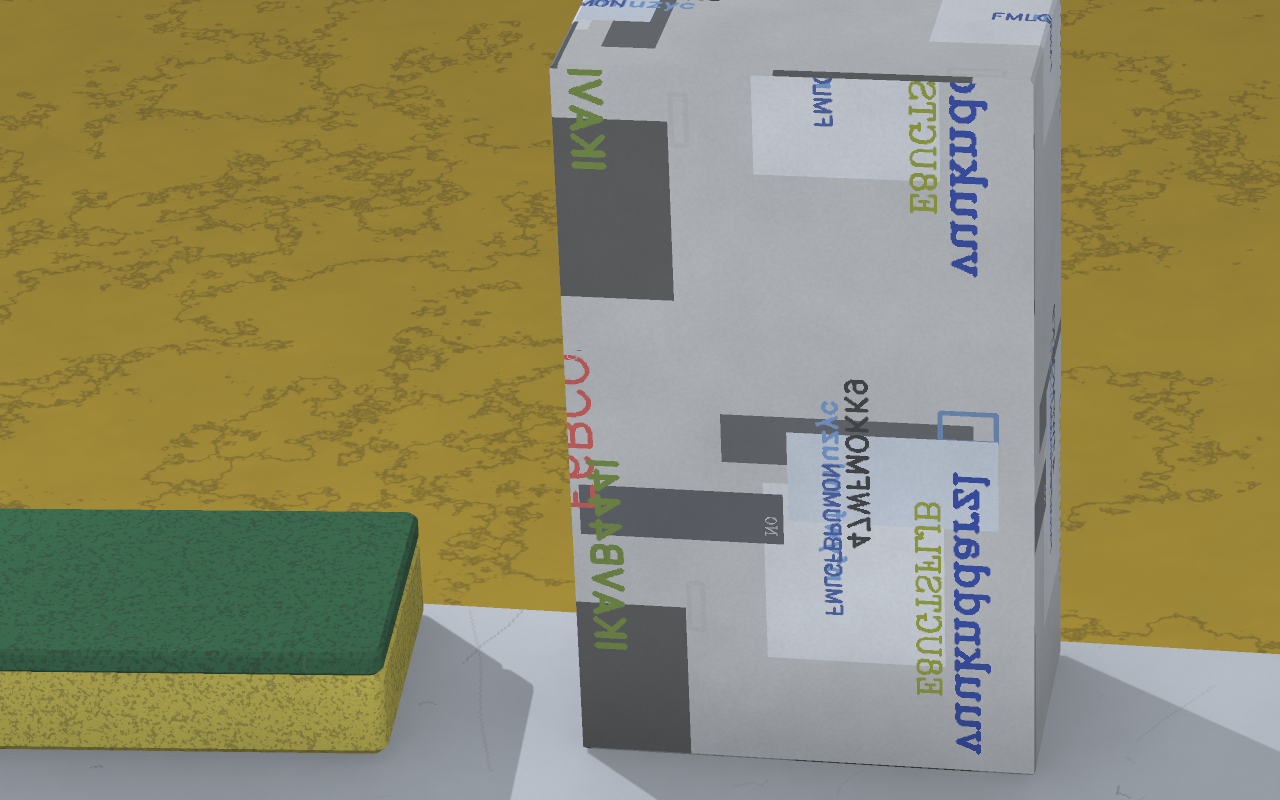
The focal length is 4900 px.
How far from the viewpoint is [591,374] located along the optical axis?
108.2 cm

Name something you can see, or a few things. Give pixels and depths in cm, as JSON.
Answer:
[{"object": "box", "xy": [814, 375], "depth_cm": 107.2}]

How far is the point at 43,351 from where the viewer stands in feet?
9.80

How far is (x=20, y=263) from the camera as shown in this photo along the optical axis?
3.10m

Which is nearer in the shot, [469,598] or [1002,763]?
[1002,763]

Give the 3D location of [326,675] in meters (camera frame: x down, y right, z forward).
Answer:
(0.063, -0.072, 1.120)

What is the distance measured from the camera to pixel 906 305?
1061 millimetres

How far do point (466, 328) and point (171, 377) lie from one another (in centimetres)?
18.4

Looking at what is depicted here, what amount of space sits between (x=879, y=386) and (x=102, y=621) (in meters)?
0.20

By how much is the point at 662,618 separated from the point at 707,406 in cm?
5.6

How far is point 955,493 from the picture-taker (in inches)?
42.50

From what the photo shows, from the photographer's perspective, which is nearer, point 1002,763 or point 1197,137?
point 1002,763

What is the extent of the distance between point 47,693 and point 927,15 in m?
0.26

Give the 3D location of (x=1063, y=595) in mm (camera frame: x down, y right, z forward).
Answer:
(107, 231, 2667)

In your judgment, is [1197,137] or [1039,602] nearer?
[1039,602]

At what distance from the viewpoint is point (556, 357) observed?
2953 mm

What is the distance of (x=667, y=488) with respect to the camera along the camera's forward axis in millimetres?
1092

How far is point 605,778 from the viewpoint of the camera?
111.5cm
